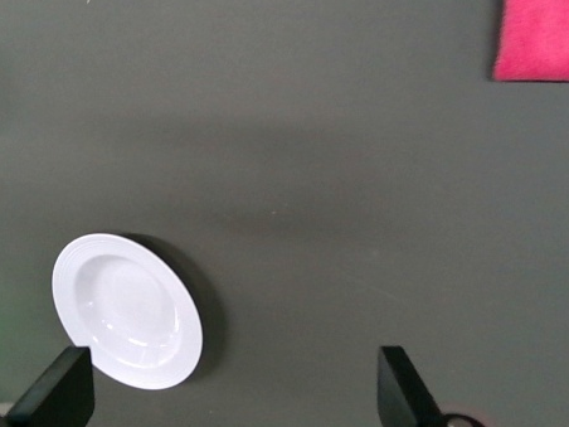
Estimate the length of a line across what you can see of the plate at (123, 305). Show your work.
Actual size ≈ 21.6 cm
Edge pixels: (67, 247), (188, 376)
Size in pixels = √((188 - 67)² + (376 - 247)²) = 177 px
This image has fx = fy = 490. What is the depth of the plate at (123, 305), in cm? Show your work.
Depth = focal length · actual size / size in pixels = 490 · 21.6 / 177 = 59.8 cm
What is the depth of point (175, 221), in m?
0.567
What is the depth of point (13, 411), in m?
0.115
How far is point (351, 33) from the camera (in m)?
0.429
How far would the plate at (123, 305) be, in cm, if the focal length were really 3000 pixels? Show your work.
Depth = focal length · actual size / size in pixels = 3000 · 21.6 / 177 = 366.1 cm
